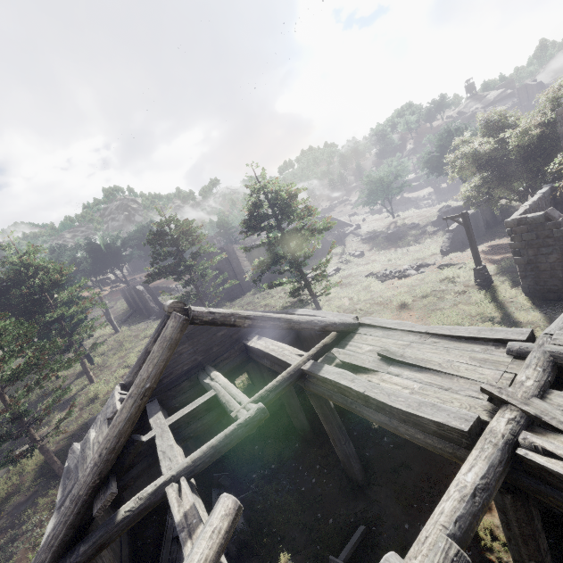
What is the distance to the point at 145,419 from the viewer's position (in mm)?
9978

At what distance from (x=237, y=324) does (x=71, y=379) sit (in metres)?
25.8

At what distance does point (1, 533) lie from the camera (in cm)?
1124

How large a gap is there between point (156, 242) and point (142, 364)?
1531cm

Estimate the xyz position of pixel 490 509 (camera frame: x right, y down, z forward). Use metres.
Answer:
(5.59, 6.10, 7.61)

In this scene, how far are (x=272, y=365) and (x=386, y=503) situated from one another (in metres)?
5.26

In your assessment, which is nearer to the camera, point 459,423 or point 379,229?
point 459,423

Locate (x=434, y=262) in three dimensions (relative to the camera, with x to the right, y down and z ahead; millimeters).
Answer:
(13811, -1664, 25645)

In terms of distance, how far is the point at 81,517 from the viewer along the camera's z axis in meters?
5.27

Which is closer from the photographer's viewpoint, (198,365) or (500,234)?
(198,365)

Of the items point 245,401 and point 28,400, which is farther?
point 28,400

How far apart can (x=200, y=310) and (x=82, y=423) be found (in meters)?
17.0

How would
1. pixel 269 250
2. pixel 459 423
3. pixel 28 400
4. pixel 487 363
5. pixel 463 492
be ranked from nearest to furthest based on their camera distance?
pixel 463 492 < pixel 459 423 < pixel 487 363 < pixel 269 250 < pixel 28 400

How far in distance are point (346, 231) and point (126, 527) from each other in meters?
48.5

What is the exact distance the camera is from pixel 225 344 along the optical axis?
11.6m

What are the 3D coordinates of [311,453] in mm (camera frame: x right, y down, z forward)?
(1134, 6460, 10675)

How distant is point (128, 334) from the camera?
31280 millimetres

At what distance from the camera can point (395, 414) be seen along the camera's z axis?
5.36m

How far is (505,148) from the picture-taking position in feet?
73.6

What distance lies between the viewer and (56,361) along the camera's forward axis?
1279 cm

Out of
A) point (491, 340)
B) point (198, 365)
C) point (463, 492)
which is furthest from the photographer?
point (198, 365)

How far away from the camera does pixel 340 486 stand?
30.6 ft

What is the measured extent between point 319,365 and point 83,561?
5916 millimetres
